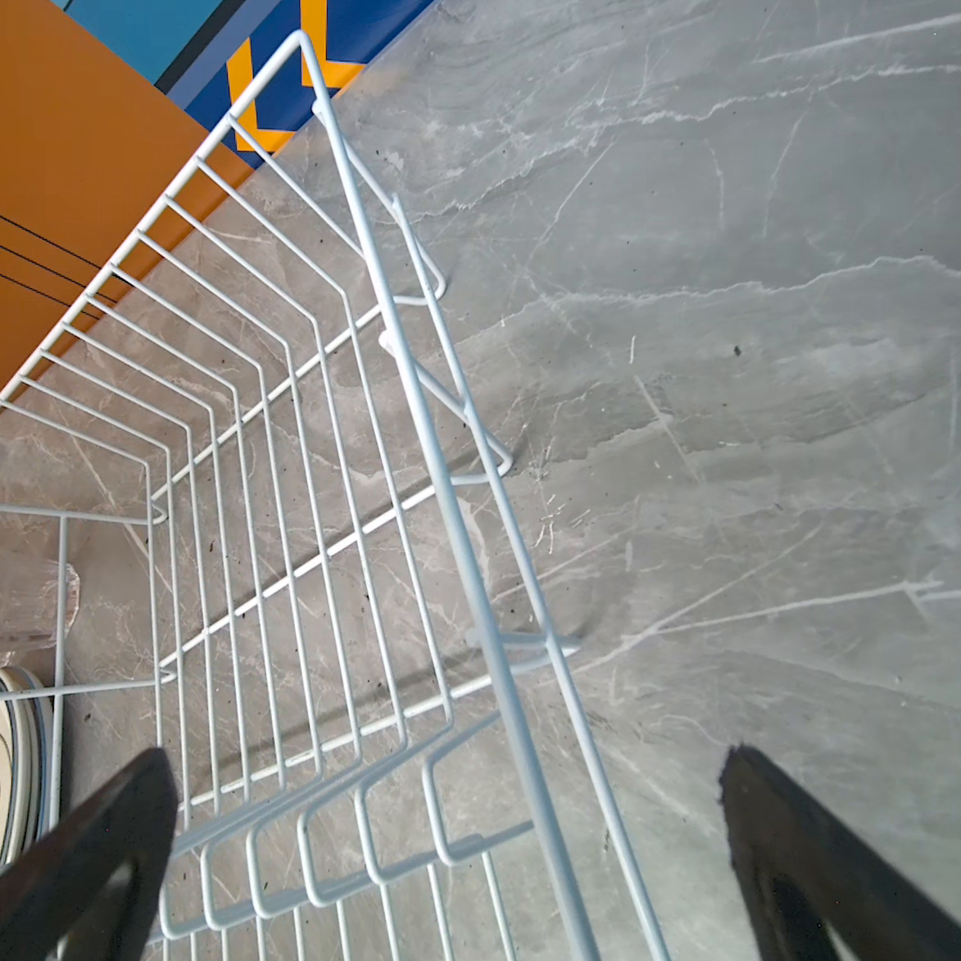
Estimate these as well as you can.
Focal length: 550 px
Relative to the gripper, the dish rack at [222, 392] is on the left.
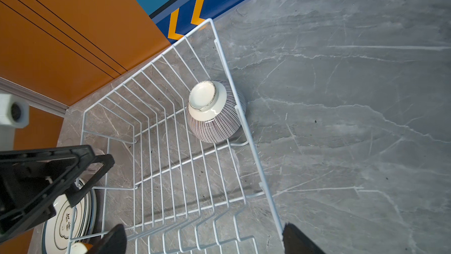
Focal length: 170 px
Relative to the gripper, the dish rack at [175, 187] is on the left.
